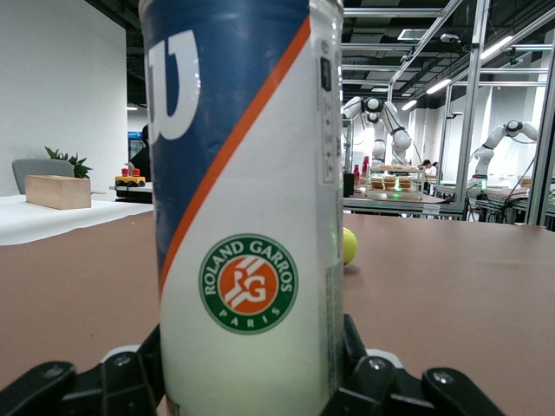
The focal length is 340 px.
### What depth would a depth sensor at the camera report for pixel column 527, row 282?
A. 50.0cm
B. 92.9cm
A.

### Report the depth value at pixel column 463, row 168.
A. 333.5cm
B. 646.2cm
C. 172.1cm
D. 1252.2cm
C.

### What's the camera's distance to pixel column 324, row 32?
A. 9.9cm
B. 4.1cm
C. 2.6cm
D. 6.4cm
A.

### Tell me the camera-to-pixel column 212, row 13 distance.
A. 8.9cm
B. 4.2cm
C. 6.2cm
A.

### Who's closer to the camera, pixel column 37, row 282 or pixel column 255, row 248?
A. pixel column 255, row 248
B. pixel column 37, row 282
A.

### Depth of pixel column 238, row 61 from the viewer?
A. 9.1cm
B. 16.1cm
A.

